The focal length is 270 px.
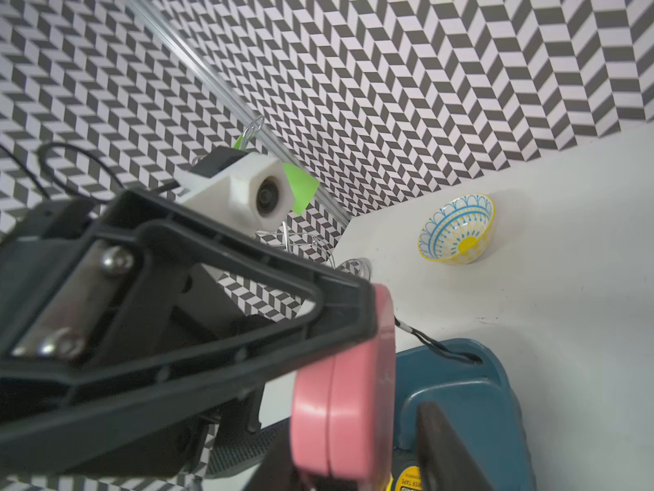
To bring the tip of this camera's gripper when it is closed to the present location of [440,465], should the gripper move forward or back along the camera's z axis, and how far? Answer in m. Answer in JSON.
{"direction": "back", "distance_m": 0.030}

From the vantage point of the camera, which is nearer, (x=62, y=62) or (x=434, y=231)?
(x=434, y=231)

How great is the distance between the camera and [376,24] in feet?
1.331

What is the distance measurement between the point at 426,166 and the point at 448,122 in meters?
0.096

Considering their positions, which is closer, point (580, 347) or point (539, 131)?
point (580, 347)

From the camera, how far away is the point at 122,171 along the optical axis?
0.597 meters

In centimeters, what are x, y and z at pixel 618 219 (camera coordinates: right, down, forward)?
(32.1, -2.7, 28.2)

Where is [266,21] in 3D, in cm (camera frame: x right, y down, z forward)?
(-10.3, -36.4, 49.6)

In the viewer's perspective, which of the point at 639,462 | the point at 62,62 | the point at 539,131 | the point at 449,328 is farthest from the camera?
the point at 62,62

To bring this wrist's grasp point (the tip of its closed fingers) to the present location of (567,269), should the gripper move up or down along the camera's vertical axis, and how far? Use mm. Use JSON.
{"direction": "up", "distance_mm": 29}

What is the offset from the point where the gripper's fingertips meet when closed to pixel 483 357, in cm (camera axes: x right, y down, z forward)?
(13.6, 4.4, 15.2)

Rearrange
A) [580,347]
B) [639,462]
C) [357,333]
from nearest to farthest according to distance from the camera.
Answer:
1. [357,333]
2. [639,462]
3. [580,347]

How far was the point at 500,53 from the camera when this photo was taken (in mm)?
360

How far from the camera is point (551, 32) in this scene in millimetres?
323

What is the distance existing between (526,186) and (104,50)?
814 mm

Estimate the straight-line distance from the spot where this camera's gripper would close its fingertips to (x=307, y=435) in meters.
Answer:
0.035

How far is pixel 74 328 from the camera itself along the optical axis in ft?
0.218

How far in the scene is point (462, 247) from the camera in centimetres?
41.1

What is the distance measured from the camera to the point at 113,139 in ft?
1.935

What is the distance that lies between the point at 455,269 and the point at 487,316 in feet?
0.304

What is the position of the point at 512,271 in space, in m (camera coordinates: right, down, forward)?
(0.236, 0.031, 0.333)

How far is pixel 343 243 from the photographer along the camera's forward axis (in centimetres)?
74.7

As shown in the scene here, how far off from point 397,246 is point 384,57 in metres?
0.306

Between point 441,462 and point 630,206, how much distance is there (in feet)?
1.270

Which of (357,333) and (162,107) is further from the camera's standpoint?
(162,107)

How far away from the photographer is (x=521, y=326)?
0.285m

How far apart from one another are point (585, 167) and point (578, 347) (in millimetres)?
249
